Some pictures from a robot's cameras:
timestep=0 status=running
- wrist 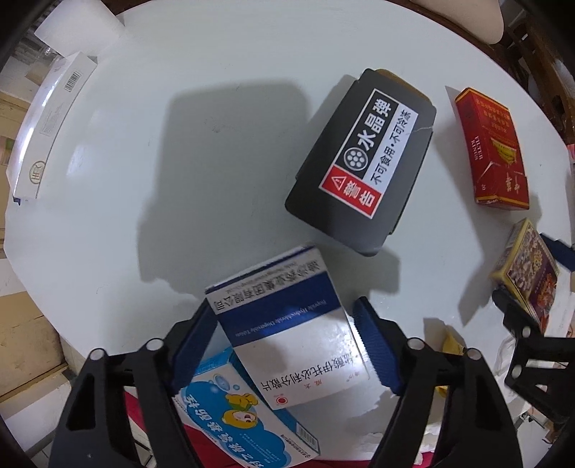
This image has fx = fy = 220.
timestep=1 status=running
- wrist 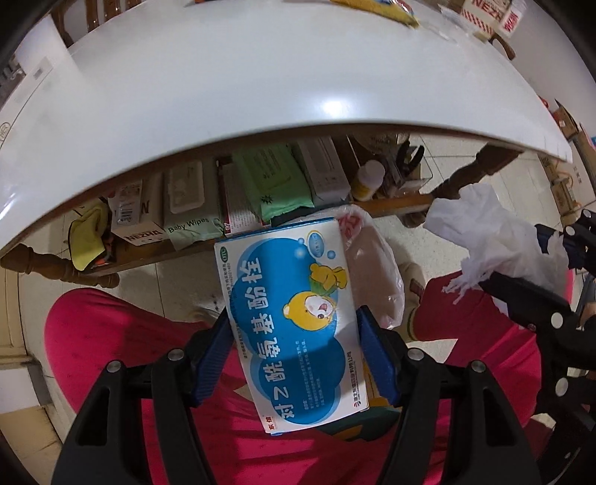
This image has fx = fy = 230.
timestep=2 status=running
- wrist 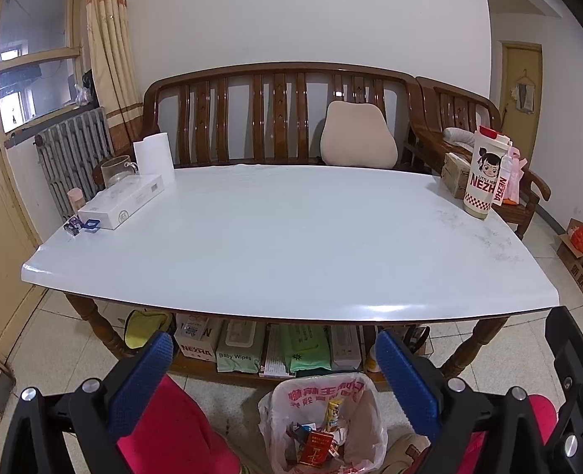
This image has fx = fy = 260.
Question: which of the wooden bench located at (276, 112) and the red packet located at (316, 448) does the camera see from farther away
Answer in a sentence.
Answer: The wooden bench is deeper.

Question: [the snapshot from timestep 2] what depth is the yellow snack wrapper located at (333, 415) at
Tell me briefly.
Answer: About 51.6 centimetres from the camera.

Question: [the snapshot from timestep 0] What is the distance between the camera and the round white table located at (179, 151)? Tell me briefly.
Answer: Approximately 12.2 centimetres.

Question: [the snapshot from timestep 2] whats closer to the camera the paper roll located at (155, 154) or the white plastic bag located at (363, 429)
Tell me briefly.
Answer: Should be the white plastic bag.

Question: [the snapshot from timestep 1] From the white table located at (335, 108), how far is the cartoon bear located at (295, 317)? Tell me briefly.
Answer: Around 9.2 centimetres, point to point.

